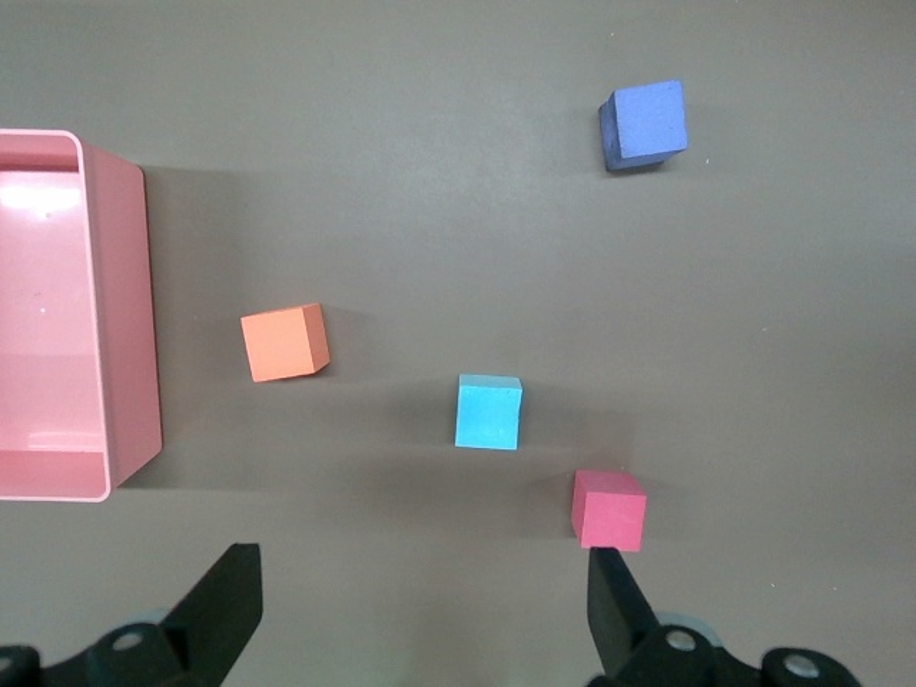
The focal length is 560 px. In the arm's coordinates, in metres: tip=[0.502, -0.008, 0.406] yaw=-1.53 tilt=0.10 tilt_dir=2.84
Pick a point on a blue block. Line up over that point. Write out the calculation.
Blue block: pixel (644, 120)
Spot straight below the gripper: (465, 338)
Error right in the picture ≈ 0.161 m
Error up in the picture ≈ 0.200 m
Picture right, in the arm's axes = (cos(yaw), sin(yaw)) = (cos(-1.53), sin(-1.53)) = (0.041, -0.999)
Picture up, in the arm's axes = (-sin(yaw), cos(yaw)) = (0.999, 0.041)
Move = error right × picture right + error up × picture up = 0.161 × (0.041, -0.999) + 0.200 × (0.999, 0.041) = (0.206, -0.153) m
Target = tip + move = (0.502, -0.008) + (0.206, -0.153) = (0.708, -0.161) m
Length of the move = √(0.206² + (-0.153)²) = 0.257 m
Lined up already (within 0.02 m)? 0.257 ≥ 0.02, so no
